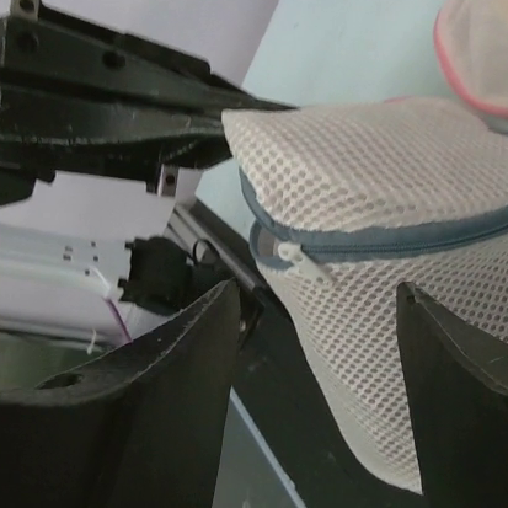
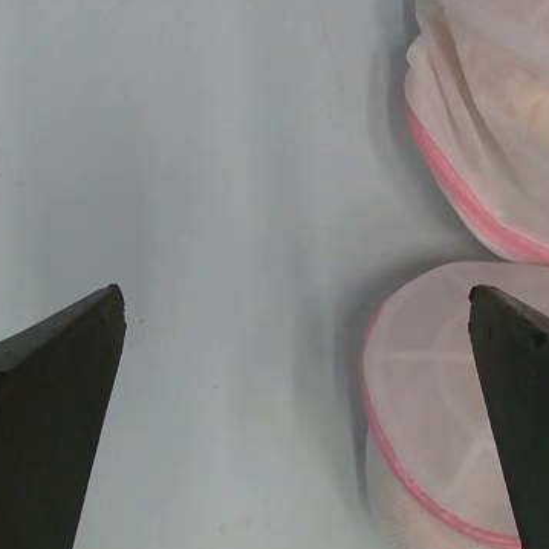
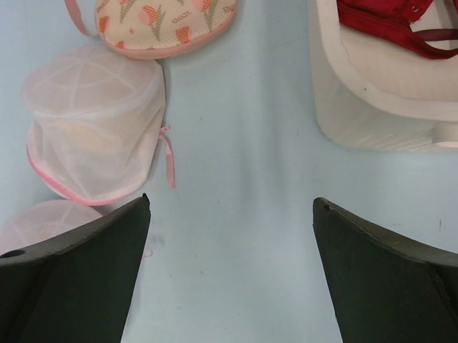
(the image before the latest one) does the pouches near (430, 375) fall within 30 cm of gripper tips Yes
